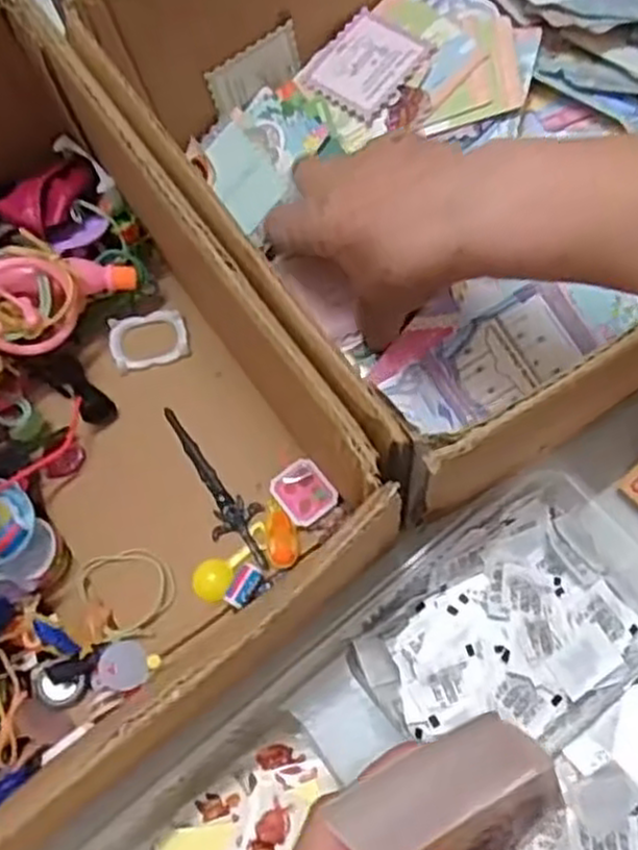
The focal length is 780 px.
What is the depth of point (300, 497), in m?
0.413
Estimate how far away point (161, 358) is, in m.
0.432
